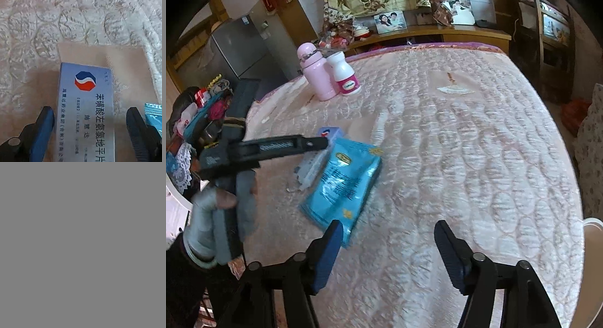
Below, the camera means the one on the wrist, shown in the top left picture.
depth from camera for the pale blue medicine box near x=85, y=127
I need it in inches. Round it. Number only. 5
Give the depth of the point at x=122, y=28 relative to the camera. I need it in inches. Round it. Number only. 8
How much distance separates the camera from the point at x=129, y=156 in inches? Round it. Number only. 5
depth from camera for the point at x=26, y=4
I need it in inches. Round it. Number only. 7
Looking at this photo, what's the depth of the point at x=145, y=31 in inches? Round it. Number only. 8
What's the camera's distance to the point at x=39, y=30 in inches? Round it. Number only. 7
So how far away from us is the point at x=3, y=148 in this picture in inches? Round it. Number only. 3
